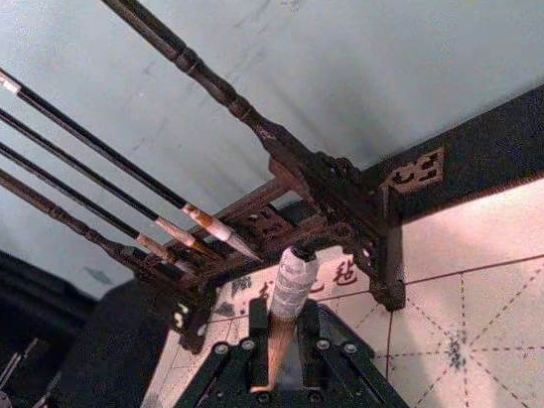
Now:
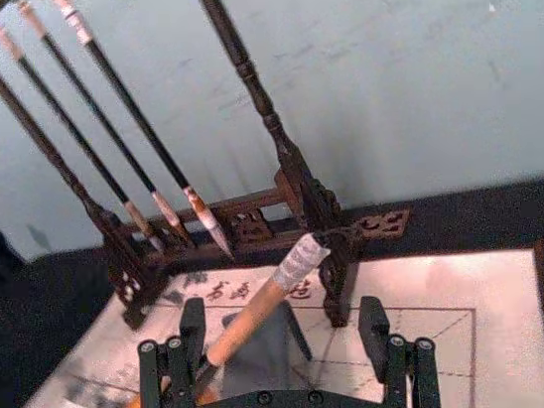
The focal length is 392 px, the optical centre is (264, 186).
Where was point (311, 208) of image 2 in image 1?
[320, 189]
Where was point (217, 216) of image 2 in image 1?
[230, 224]
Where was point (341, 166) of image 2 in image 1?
[352, 121]
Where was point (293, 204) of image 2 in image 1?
[300, 190]
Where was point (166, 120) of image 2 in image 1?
[157, 134]
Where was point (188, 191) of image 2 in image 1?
[187, 209]
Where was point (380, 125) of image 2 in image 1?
[378, 61]
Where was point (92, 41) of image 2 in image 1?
[23, 87]
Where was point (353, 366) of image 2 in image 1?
[422, 357]
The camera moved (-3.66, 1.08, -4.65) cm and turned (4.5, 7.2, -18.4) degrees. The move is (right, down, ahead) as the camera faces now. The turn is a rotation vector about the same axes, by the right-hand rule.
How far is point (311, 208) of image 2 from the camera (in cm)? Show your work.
Match in image 1: (320, 189)
Lens distortion: small
With the camera's turn undone = (320, 189) rotated by (-4.5, -7.2, 18.4) degrees = (263, 229)
Parallax in x = 263 − 311 = -48 px
Pixels from centre = 263 − 264 = -1 px
Depth = (focal length × move right − pixels from centre × move ahead) / parallax = (392 × (-3.66) − (-1) × (-4.65)) / (-48) = (-1434.72 − 4.65) / (-48) = -1439.37 / (-48) = 30.0 cm
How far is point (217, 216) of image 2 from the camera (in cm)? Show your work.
Match in image 1: (230, 224)
Lens distortion: small
With the camera's turn undone = (230, 224) rotated by (-4.5, -7.2, 18.4) degrees = (164, 235)
Parallax in x = 164 − 217 = -53 px
Pixels from centre = 164 − 264 = -100 px
Depth = (focal length × move right − pixels from centre × move ahead) / parallax = (392 × (-3.66) − (-100) × (-4.65)) / (-53) = (-1434.72 − 465) / (-53) = -1899.72 / (-53) = 35.8 cm
